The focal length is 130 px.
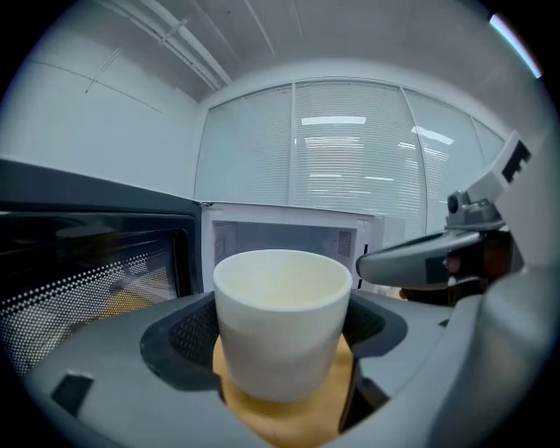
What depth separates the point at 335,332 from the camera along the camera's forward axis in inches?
2.65

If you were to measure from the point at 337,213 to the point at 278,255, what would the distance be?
0.173 m

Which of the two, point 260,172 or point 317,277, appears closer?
point 317,277

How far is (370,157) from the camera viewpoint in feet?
2.826

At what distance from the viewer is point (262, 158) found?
44.91 inches

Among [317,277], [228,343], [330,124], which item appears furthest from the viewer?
[330,124]

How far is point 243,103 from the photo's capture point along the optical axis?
119.3 cm

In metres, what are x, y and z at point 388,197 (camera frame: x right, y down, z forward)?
(0.830, -0.211, 0.837)

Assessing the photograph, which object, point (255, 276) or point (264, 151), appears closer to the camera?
point (255, 276)

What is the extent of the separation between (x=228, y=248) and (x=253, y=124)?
133.3 cm

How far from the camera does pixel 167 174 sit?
1.206 metres

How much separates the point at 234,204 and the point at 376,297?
0.222 metres

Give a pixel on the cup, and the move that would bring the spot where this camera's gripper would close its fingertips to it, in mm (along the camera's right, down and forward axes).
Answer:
[283,325], offset (-7, -7, -58)

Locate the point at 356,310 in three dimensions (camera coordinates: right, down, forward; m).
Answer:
(0.052, 0.058, 0.073)

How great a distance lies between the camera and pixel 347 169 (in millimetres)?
925

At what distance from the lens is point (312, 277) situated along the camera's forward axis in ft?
0.368

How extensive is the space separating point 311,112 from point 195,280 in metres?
1.432

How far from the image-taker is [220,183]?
4.276 feet
